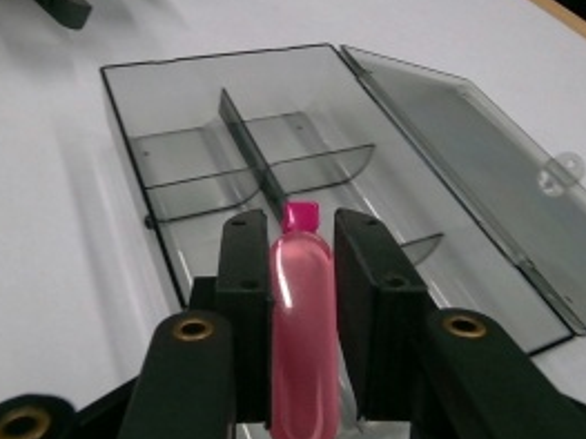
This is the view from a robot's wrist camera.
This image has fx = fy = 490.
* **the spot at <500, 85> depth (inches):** 14.0
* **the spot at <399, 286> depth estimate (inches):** 3.1
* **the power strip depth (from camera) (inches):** No power strip in this image.
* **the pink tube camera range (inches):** 3.3
